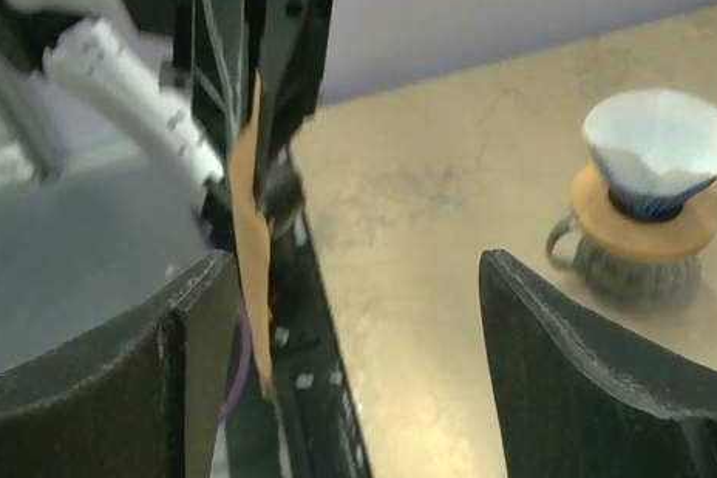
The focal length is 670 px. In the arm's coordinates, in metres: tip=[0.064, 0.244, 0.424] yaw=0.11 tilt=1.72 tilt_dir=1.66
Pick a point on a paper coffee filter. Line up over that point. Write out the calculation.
Paper coffee filter: at (662, 135)
Where the gripper would land: below the picture
Error right in the picture ≈ 0.199 m
Error up in the picture ≈ 0.305 m
Picture right, in the arm's axes = (cos(yaw), sin(yaw)) = (cos(0.11), sin(0.11)) = (0.994, 0.110)
Picture up, in the arm's axes = (-sin(yaw), cos(yaw)) = (-0.110, 0.994)
Move = error right × picture right + error up × picture up = 0.199 × (0.994, 0.110) + 0.305 × (-0.110, 0.994) = (0.164, 0.325) m
Goal = tip + move = (0.064, 0.244) + (0.164, 0.325) = (0.228, 0.569) m
Distance to move = √(0.164² + 0.325²) = 0.364 m
Lined up already (within 0.02 m)? 0.364 ≥ 0.02, so no
